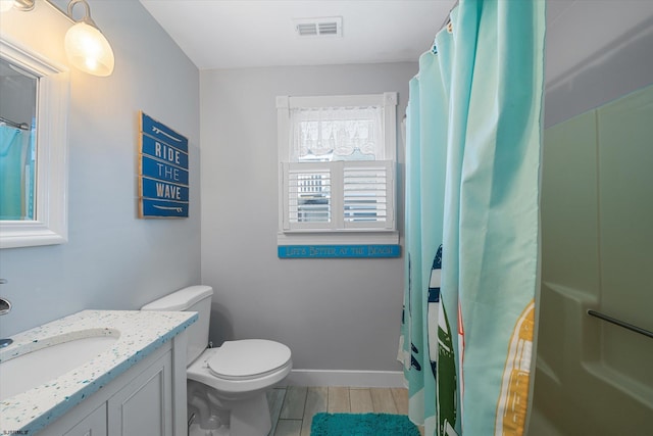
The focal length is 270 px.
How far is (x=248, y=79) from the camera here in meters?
2.01

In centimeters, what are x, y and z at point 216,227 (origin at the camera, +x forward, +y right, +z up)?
(203, -83, -7)

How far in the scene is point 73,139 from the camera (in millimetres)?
1043

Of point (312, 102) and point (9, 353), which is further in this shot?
point (312, 102)

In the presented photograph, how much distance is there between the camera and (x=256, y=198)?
2012 mm

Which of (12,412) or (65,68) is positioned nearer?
(12,412)

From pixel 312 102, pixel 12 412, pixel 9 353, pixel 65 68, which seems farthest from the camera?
pixel 312 102

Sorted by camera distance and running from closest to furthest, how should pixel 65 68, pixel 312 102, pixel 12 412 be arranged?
pixel 12 412, pixel 65 68, pixel 312 102

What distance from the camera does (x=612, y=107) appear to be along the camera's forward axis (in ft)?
2.58

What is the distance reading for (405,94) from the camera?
197cm

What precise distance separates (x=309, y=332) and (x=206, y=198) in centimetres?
126

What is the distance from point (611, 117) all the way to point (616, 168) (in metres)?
0.15

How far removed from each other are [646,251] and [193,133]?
227 centimetres

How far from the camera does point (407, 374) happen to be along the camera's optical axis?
127 centimetres

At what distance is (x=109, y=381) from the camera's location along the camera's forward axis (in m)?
0.65

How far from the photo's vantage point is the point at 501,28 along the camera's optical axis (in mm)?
576

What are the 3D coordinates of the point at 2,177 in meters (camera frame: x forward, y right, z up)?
(0.83, -1.00, 0.13)

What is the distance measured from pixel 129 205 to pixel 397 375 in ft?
6.64

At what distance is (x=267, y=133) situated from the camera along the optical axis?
2.00m

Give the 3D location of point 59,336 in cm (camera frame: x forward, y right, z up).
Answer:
(85, -84, -37)

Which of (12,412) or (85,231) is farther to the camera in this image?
(85,231)

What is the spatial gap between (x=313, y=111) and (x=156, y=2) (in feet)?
3.45

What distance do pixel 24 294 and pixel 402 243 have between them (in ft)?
6.21
